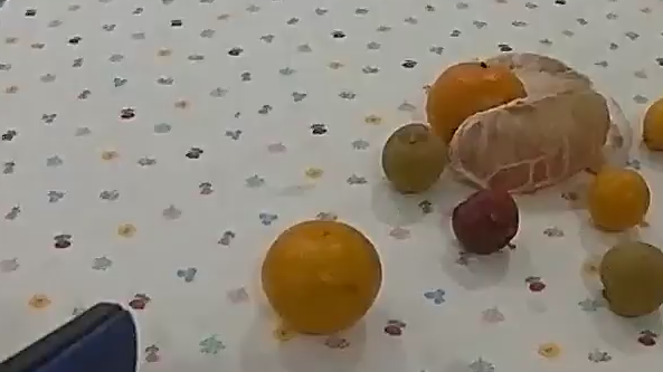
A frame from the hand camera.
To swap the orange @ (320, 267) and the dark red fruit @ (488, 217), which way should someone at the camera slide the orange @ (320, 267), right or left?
right

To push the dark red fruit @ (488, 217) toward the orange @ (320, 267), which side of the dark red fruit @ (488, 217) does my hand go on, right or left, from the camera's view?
right

